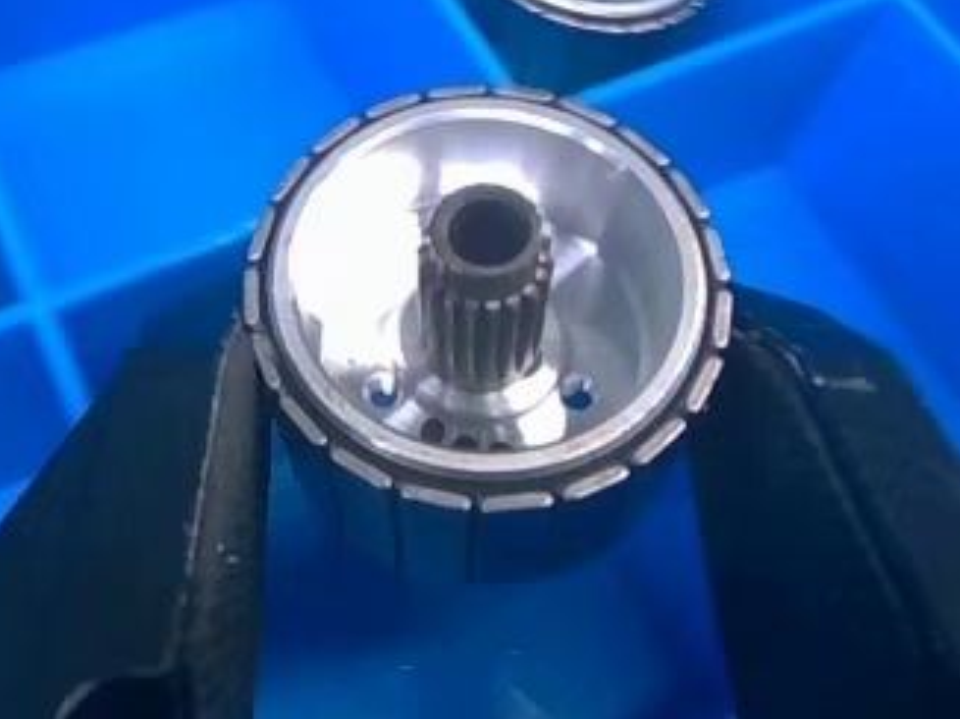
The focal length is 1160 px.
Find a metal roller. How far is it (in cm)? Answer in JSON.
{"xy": [487, 307], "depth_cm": 7.7}
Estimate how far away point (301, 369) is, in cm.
8.2
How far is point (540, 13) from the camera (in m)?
0.139
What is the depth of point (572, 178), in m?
0.088
